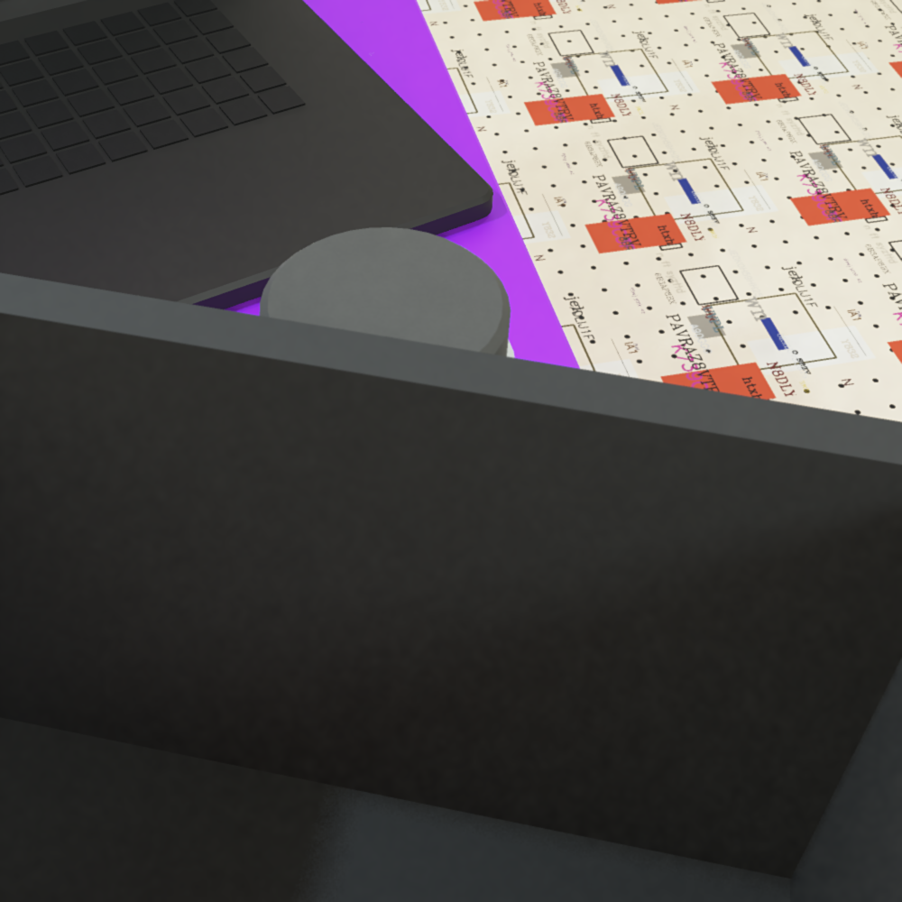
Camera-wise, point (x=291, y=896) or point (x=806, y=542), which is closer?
Point (x=806, y=542).
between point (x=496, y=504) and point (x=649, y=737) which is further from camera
Point (x=649, y=737).
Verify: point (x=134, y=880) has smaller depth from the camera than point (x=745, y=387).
Yep.
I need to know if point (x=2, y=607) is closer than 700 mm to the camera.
Yep.
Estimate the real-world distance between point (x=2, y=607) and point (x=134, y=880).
Around 83 mm.
